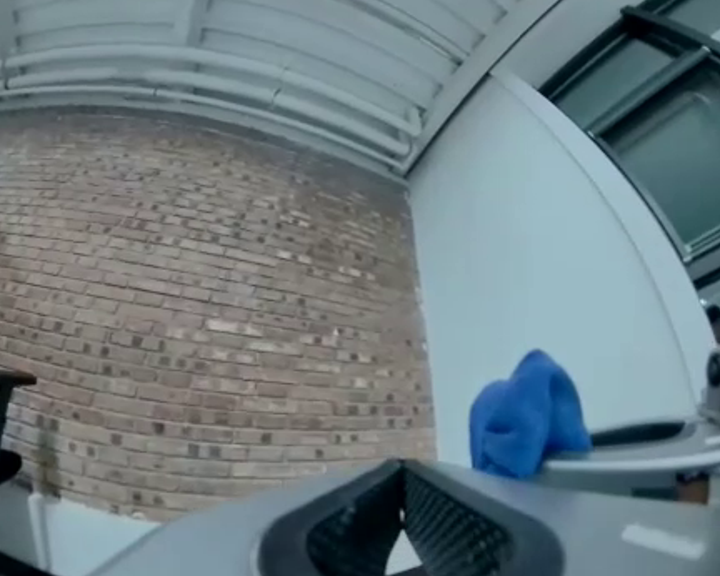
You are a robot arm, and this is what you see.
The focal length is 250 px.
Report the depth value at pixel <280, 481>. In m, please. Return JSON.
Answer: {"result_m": 0.69}
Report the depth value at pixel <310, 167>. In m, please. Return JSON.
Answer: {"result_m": 1.57}
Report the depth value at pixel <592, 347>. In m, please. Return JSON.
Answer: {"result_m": 0.57}
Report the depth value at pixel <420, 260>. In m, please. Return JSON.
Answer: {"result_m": 1.52}
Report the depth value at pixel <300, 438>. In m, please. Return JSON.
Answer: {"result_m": 0.80}
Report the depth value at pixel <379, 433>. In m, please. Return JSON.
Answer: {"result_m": 0.92}
